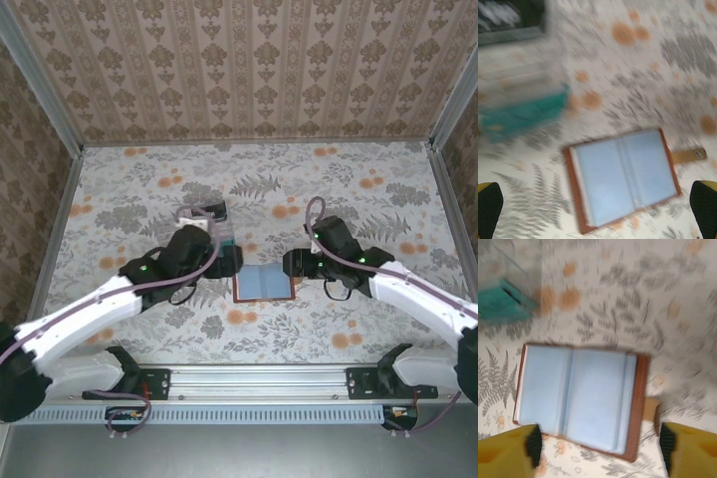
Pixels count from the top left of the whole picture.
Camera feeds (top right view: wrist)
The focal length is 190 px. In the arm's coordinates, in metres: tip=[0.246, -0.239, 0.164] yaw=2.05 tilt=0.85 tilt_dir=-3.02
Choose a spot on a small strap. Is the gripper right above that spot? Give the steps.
Small strap: at (687, 156)
Going straight down, the gripper lands at: (548, 188)
Error right in the image ≈ 0.213 m
Error up in the image ≈ 0.044 m
Image right, in the arm's axes = (cos(yaw), sin(yaw)) = (cos(2.05), sin(2.05)) = (-0.461, 0.887)
Image up, in the arm's axes = (-sin(yaw), cos(yaw)) = (-0.887, -0.461)
Move = error right × image right + error up × image up = 0.213 × (-0.461, 0.887) + 0.044 × (-0.887, -0.461) = (-0.137, 0.169) m
Target = tip + move = (0.246, -0.239) + (-0.137, 0.169) = (0.109, -0.070) m
Distance to move = √((-0.137)² + 0.169²) = 0.218 m
Lined up (within 0.02 m)? 0.218 ≥ 0.02, so no
